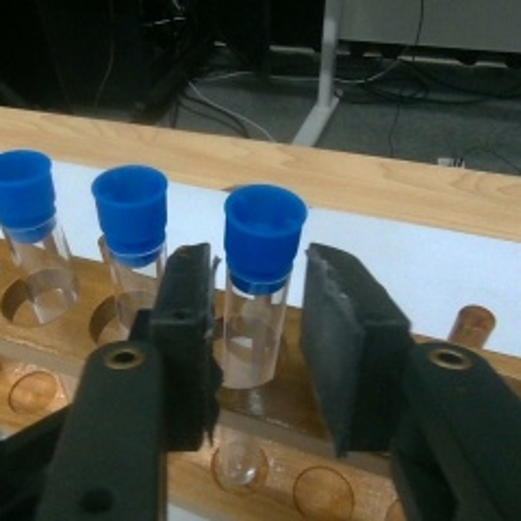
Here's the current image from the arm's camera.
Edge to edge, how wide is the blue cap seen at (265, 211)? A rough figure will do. 12 millimeters
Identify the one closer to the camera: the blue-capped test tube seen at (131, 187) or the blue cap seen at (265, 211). the blue cap
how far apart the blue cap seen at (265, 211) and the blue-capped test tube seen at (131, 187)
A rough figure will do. 37 millimeters
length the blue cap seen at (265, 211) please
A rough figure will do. 18 millimeters
